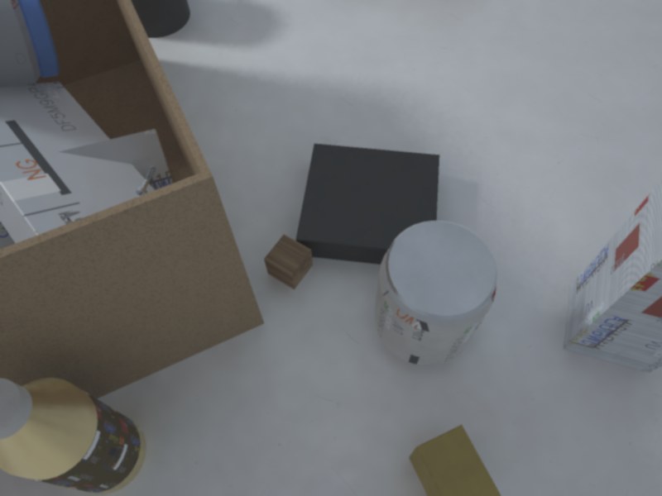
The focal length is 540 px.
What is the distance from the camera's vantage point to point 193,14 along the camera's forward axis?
692mm

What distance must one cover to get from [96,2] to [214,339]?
1.256 ft

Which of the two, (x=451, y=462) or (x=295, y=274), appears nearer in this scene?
(x=451, y=462)

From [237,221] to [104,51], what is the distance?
0.888 feet

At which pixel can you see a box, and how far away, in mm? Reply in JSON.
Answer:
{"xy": [365, 200], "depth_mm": 510}

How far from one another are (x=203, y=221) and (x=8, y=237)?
17.6 centimetres

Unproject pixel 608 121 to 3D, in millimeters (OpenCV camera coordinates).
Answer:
(303, -138, 592)

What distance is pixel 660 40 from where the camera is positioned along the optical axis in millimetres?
652

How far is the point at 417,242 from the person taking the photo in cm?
40.4

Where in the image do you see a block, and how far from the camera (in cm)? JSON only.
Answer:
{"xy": [289, 261], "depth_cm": 48.2}

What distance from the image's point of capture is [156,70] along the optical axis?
334 mm

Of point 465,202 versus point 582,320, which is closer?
point 582,320

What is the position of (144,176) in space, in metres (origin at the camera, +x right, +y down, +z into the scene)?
(-0.147, -0.056, 0.426)

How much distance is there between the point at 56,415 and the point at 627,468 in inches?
16.20

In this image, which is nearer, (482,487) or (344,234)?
(482,487)

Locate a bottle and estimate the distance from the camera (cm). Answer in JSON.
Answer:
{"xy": [67, 437], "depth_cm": 32.1}

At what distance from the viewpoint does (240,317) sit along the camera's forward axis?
454 mm

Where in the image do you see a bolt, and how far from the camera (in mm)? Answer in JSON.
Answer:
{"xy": [145, 183], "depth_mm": 400}

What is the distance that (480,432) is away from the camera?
437 mm

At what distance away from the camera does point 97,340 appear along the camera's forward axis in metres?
0.379

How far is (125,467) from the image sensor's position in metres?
0.401
